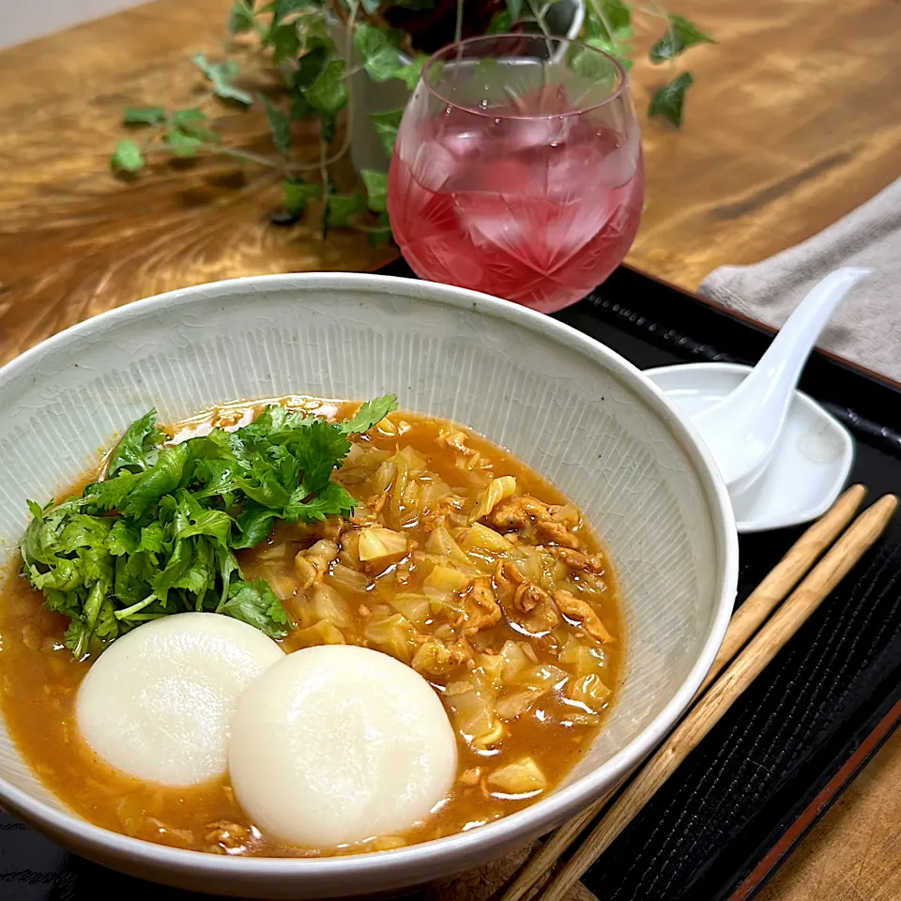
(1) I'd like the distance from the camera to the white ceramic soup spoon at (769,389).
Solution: approximately 49.9cm
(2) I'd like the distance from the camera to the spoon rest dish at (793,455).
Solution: approximately 49.6cm
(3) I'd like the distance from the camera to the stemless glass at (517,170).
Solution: approximately 50.0cm
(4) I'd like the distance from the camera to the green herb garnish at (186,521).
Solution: approximately 40.0cm
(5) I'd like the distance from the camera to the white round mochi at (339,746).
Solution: approximately 36.7cm
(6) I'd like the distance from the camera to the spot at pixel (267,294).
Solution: approximately 45.6cm
